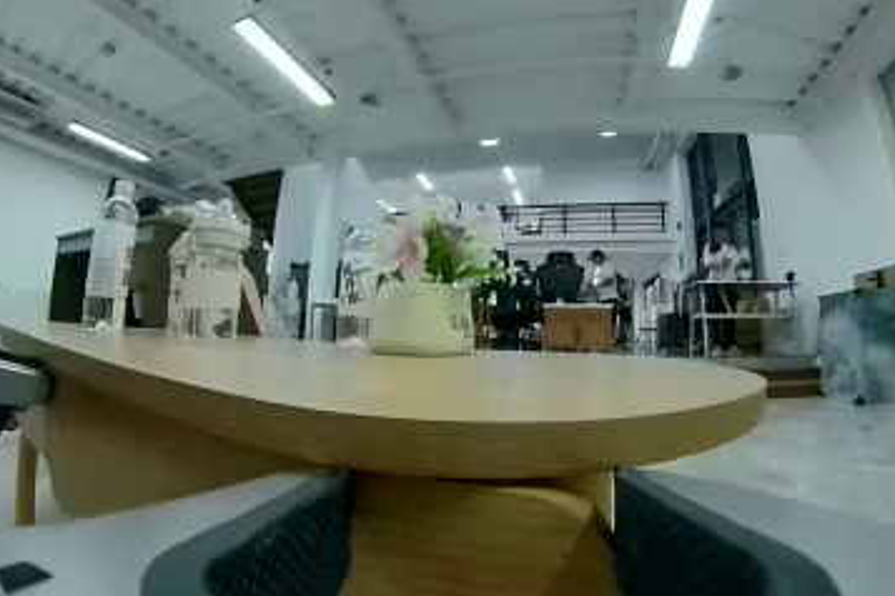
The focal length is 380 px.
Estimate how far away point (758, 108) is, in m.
3.225
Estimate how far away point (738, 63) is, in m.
2.726
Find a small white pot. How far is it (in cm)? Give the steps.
Location: (417, 319)
Edges: (372, 318), (470, 318)
Size in pixels = 470 - 372 = 98 px
Real size: about 10.5 cm
Depth = focal length * real size / size in pixels = 380 * 10.5 / 98 = 40.7 cm
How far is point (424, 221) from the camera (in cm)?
37.7
